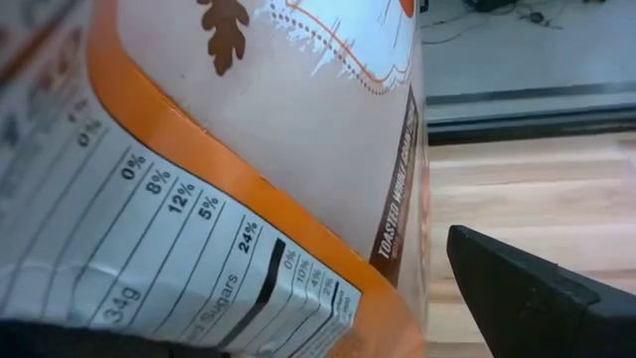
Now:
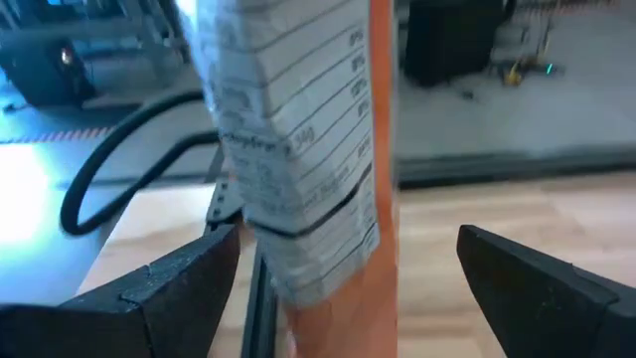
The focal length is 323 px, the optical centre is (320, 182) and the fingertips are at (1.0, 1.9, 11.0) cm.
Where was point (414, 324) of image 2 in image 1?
[447, 291]
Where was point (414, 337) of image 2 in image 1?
[447, 302]
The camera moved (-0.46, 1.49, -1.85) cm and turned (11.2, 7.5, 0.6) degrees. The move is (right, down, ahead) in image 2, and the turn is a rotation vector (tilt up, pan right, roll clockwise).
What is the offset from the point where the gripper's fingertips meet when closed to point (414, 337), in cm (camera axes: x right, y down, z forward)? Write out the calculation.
Same point in image 1: (447, 302)
Lens distortion: small
Without the rotation = (447, 302) rotated by (-11.2, -7.5, -0.6) degrees = (411, 372)
Parallax in y = 372 − 337 = 35 px
Pixels from centre = 372 − 182 = 190 px
Depth = (focal length × move down − pixels from centre × move ahead) ÷ parallax = (323 × 1.49 − 190 × (-1.85)) ÷ 35 = (481.27 − (-351.5)) ÷ 35 = 832.77 ÷ 35 = 23.8 cm
Right of the camera ≈ 7.0 cm
Down from the camera ≈ 11.6 cm
Offset = (right, down, depth) − fingertips = (7.0, 11.6, 23.8) − (1.0, 1.9, 11.0) = (6.0, 9.7, 12.8) cm
Would closing now pinch that exact spot? no
